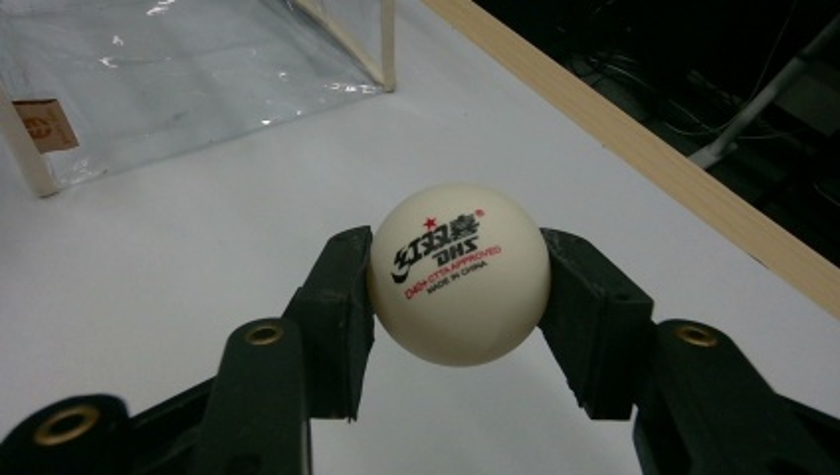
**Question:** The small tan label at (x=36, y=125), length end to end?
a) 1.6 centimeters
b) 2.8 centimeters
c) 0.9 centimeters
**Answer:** b

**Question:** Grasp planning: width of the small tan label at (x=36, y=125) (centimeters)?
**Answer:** 1.8 centimeters

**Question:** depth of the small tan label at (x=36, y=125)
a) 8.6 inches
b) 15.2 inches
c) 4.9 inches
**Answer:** a

